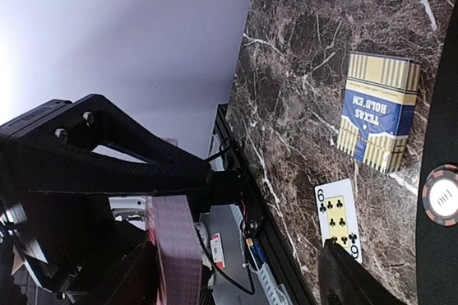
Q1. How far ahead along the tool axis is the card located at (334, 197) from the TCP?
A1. Around 0.154m.

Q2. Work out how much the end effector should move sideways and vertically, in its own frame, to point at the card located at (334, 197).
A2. Right: 0.101m, down: 0.111m.

